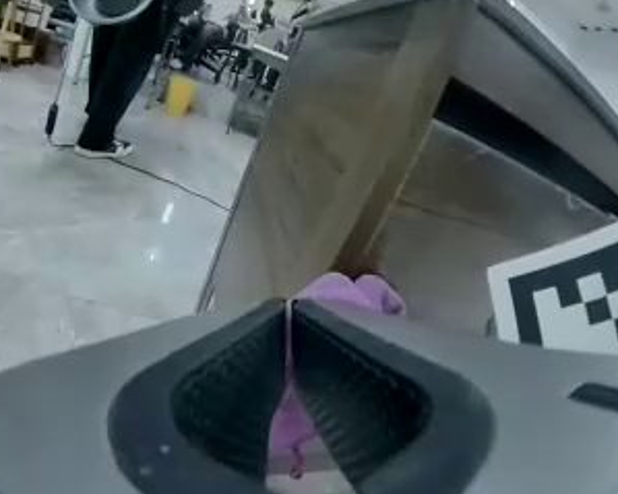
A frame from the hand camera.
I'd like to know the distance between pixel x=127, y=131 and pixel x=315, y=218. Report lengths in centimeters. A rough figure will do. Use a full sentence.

distance from pixel x=127, y=131 to pixel x=315, y=218 is roughly 173 cm

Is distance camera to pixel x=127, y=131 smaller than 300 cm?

yes

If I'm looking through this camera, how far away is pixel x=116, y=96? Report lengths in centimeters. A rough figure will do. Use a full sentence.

Pixel x=116, y=96 lies at roughly 104 cm from the camera.

